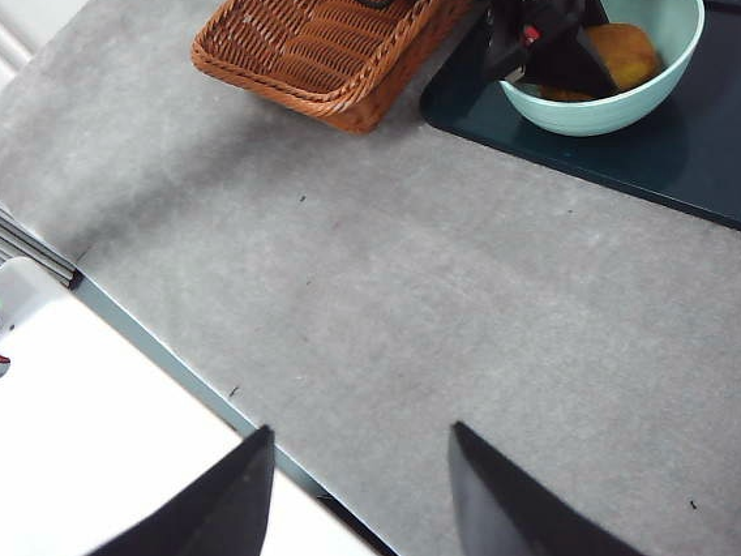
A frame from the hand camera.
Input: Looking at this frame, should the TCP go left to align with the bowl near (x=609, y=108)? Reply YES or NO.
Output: NO
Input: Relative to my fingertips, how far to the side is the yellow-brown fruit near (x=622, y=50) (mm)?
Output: Right 155 mm
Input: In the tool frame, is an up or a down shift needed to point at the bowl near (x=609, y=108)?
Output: Up
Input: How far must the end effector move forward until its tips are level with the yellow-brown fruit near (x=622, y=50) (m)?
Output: ~0.273 m
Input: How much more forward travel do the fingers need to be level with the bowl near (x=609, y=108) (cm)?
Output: ~24.2 cm
